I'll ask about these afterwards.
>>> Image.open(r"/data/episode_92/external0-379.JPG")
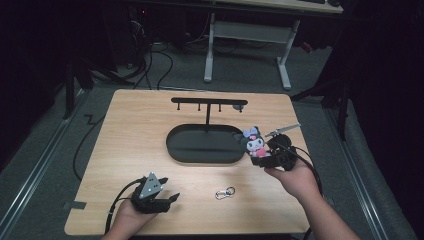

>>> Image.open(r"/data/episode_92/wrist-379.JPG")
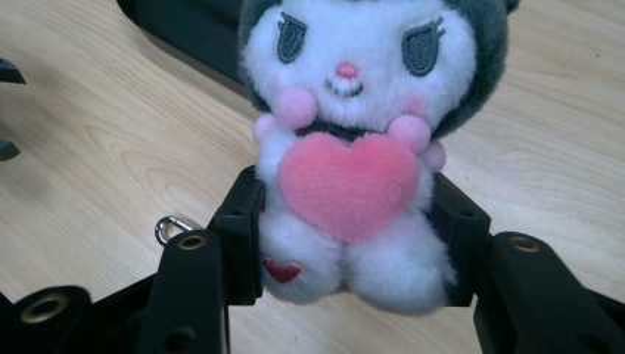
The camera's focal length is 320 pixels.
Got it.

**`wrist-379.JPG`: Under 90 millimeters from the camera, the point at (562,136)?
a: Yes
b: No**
b

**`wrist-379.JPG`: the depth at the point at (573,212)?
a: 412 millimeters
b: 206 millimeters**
b

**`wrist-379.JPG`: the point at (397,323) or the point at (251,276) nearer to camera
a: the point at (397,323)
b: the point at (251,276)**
b

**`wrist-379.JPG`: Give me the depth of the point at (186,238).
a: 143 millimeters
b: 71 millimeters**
b

